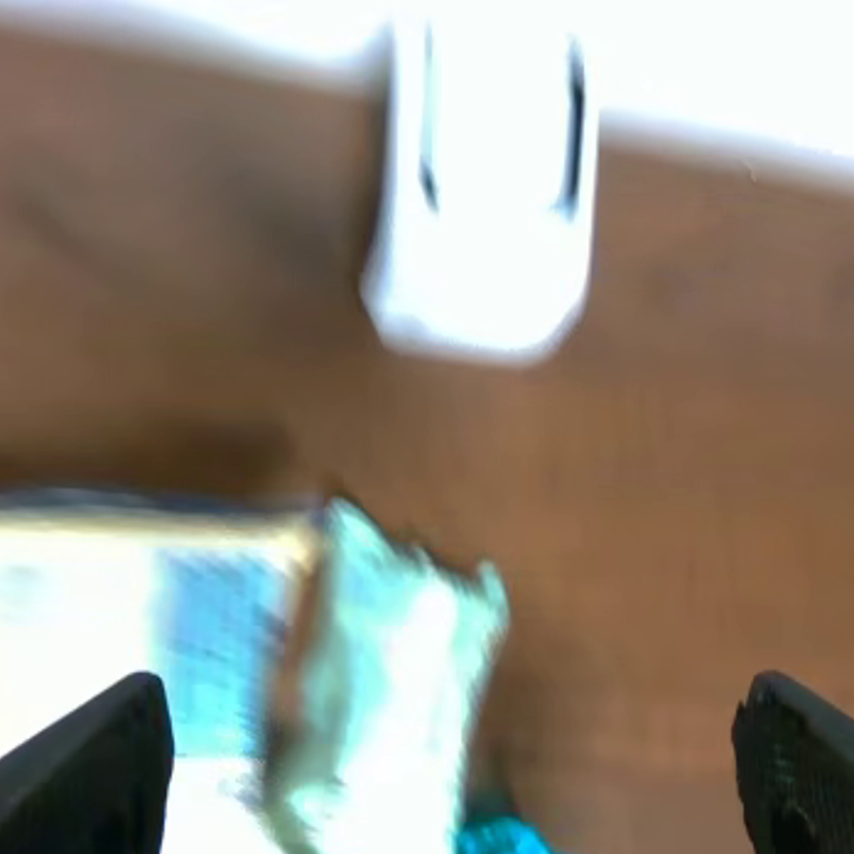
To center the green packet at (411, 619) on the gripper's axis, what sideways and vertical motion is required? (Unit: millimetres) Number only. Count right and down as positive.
[-14, 129]
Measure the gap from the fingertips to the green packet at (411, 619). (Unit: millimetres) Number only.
222
